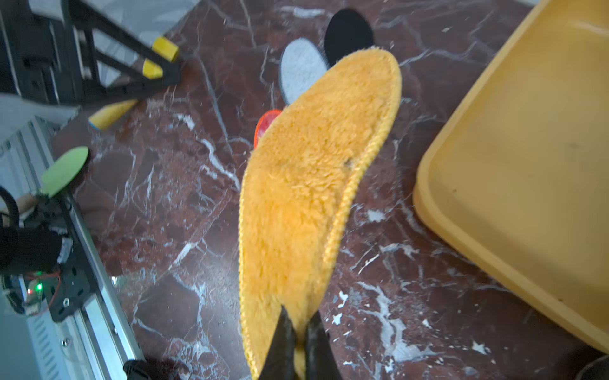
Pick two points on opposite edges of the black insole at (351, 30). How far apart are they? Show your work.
Physical size ≈ 7.7 cm
Opposite edges: (324, 44), (367, 22)
Apparent size = √((367 − 324)² + (44 − 22)²) = 48 px
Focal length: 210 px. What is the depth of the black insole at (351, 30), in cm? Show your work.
Depth = focal length × physical size / apparent size = 210 × 7.7 / 48 = 33.7 cm
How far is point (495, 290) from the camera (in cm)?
22.7
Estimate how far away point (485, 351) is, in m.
0.22
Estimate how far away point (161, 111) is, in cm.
39.4
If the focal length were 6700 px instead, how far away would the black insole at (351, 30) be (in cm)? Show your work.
Depth = focal length × physical size / apparent size = 6700 × 7.7 / 48 = 1074.8 cm
